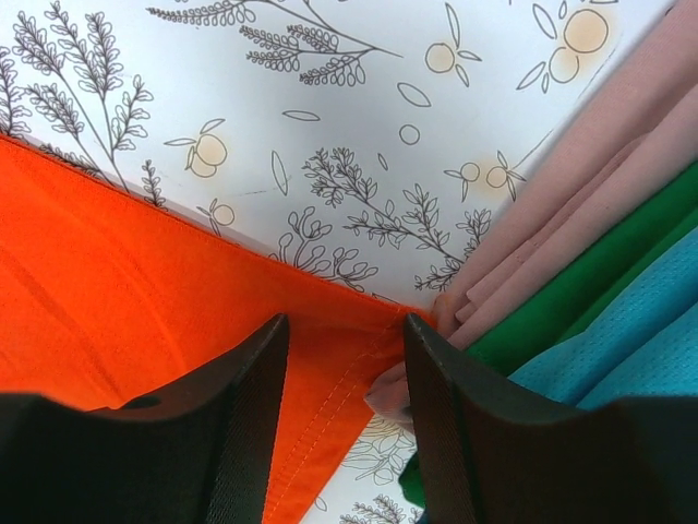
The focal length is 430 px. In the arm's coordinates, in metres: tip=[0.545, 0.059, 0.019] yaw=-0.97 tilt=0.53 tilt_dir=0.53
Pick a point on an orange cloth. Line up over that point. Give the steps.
Orange cloth: at (124, 297)
Spot straight below the gripper: (345, 317)
Gap right in the image ≈ -0.076 m
Gap up in the image ≈ 0.008 m
Image right, in the arm's axes = (cos(yaw), sin(yaw)) = (cos(-0.97), sin(-0.97)) = (0.565, -0.825)
Image up, in the arm's axes = (-sin(yaw), cos(yaw)) = (0.825, 0.565)
Move = gap right × image right + gap up × image up = -0.076 × (0.565, -0.825) + 0.008 × (0.825, 0.565) = (-0.036, 0.067) m
Goal = tip + move = (0.545, 0.059) + (-0.036, 0.067) = (0.509, 0.126) m
Distance to move = √((-0.036)² + 0.067²) = 0.076 m
Lined up to begin with (within 0.02 m)? 0.076 ≥ 0.02, so no
